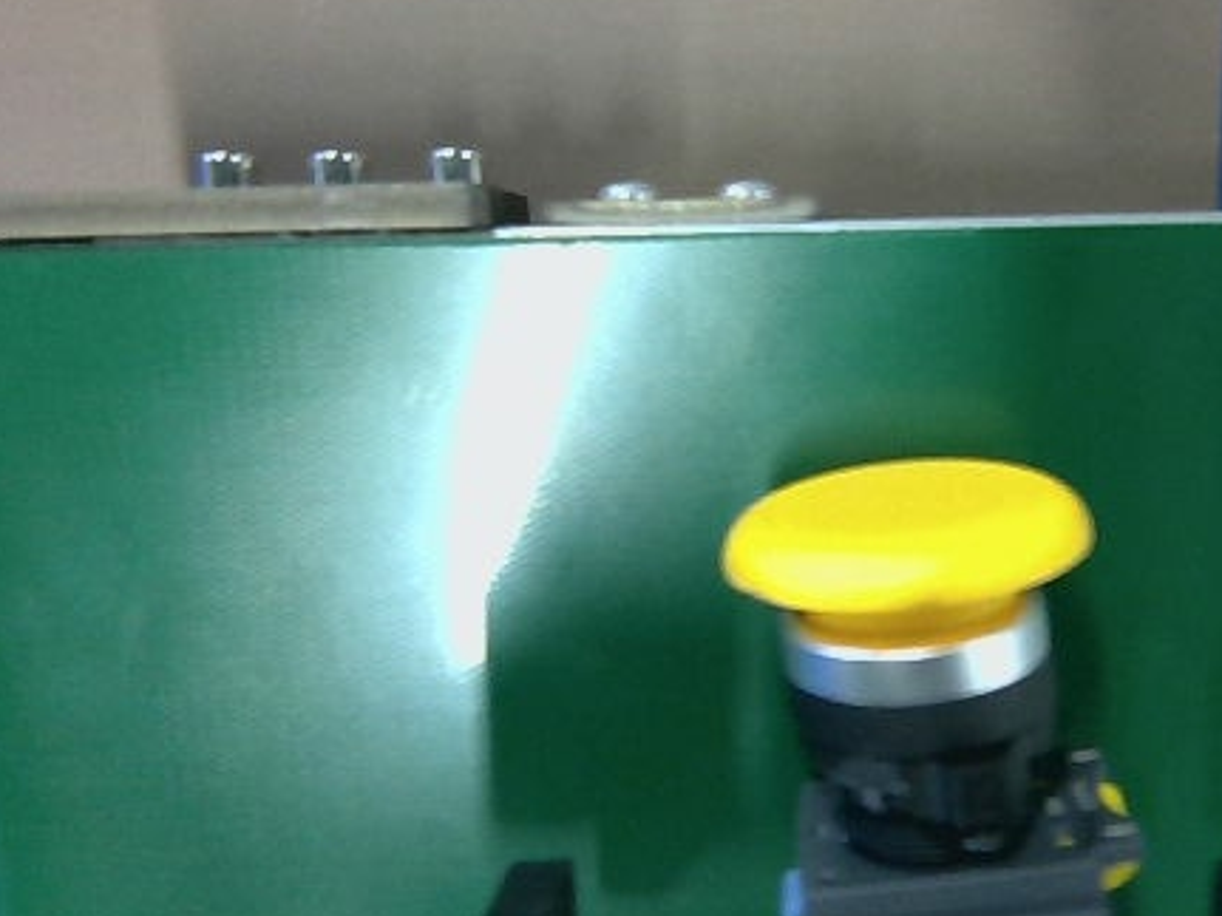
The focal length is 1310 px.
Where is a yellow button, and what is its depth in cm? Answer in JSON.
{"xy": [922, 548], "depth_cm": 14.8}
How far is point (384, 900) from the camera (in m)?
0.170
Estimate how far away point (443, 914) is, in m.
0.170
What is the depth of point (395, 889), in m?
0.170
